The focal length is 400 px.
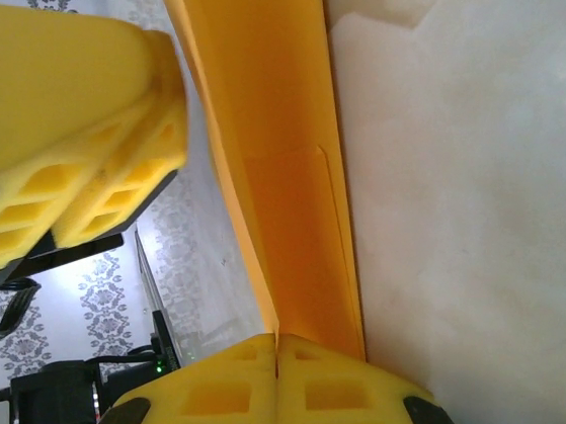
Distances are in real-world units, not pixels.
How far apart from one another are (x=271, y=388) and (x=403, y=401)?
0.070 ft

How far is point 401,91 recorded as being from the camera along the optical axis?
61 millimetres

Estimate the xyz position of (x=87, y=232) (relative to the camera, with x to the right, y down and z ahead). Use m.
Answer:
(-0.055, 0.006, 0.111)

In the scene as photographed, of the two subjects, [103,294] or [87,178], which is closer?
[87,178]

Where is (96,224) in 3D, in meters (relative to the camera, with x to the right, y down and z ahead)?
(-0.053, 0.003, 0.111)

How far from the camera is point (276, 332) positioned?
0.09m

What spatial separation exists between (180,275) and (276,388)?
24.2 centimetres

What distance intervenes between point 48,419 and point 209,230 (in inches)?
11.21

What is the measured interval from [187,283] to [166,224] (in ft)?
0.23

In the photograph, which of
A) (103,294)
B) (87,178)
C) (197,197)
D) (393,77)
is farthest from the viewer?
(103,294)

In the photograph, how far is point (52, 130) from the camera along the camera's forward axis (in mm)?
67

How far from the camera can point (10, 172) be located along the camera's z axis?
0.215 feet

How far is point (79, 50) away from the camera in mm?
69

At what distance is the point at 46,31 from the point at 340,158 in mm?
57

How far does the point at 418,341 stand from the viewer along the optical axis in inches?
2.68

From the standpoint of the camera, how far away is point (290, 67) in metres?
0.07

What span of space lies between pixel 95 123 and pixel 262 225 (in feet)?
0.12

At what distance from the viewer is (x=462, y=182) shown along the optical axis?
0.179ft

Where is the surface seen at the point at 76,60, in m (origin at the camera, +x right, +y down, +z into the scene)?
(-0.037, -0.027, 0.069)

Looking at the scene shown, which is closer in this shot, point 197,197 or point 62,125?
point 62,125

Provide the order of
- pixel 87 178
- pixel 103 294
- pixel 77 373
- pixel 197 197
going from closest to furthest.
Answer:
pixel 87 178
pixel 197 197
pixel 77 373
pixel 103 294

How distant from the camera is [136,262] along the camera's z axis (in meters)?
0.68

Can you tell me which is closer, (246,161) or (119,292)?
(246,161)
